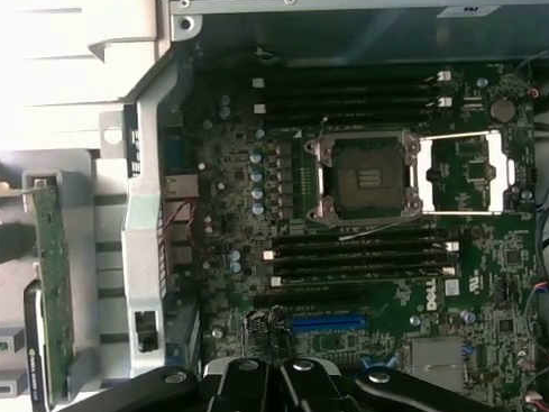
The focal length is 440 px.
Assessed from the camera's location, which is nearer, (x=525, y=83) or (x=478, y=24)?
(x=478, y=24)

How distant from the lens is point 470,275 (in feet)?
1.247

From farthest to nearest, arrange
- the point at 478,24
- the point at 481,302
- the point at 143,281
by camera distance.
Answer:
1. the point at 481,302
2. the point at 478,24
3. the point at 143,281

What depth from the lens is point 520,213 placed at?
38.1cm

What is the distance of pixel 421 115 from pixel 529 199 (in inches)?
4.57

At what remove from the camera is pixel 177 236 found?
340mm

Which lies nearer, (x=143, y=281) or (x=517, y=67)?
(x=143, y=281)

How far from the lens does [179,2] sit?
0.662 feet

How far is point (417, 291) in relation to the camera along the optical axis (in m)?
0.376

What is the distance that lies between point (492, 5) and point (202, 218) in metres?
0.236

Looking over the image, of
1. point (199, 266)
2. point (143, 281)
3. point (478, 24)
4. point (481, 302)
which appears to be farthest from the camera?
point (481, 302)

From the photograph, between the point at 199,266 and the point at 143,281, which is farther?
the point at 199,266

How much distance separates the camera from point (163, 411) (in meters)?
0.093

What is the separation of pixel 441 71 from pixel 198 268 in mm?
253

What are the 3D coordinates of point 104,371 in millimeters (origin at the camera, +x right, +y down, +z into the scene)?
(-146, 142, 372)

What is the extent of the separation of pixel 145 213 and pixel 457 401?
0.520 ft

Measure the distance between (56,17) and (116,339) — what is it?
0.277 m

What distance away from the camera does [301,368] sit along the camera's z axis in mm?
111

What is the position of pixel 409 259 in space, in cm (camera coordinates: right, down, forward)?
(11.0, 4.4, 37.0)

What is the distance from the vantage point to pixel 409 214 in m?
0.368

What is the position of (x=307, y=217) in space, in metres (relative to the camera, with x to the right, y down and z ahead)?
(0.026, 0.009, 0.363)

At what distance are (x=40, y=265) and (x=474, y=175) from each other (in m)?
0.339

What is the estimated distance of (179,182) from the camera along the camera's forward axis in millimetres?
323
